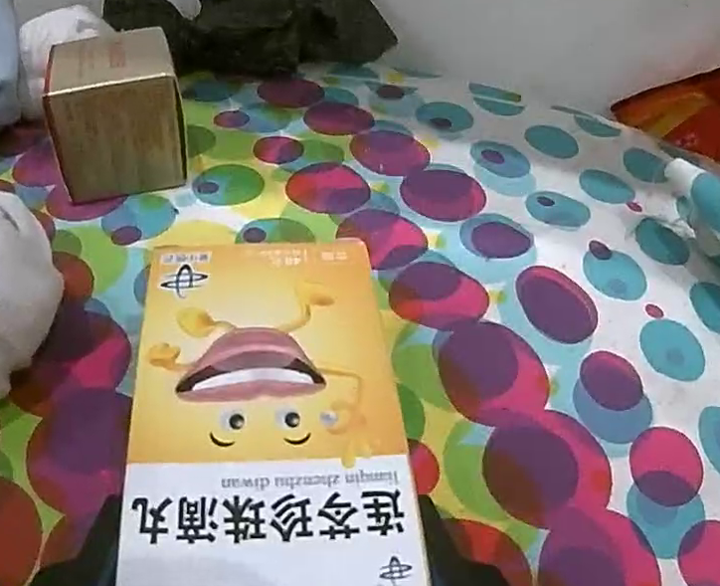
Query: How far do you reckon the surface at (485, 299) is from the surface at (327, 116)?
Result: 4.4 in
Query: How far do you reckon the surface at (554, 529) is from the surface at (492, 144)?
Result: 6.3 in
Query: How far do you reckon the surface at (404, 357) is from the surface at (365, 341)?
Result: 1.5 in
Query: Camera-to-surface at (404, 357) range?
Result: 6.3 in
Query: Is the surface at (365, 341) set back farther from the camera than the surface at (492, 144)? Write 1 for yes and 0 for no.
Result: 0
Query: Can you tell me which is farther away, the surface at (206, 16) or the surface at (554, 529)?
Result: The surface at (206, 16)
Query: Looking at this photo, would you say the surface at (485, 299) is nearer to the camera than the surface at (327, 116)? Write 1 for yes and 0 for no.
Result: 1
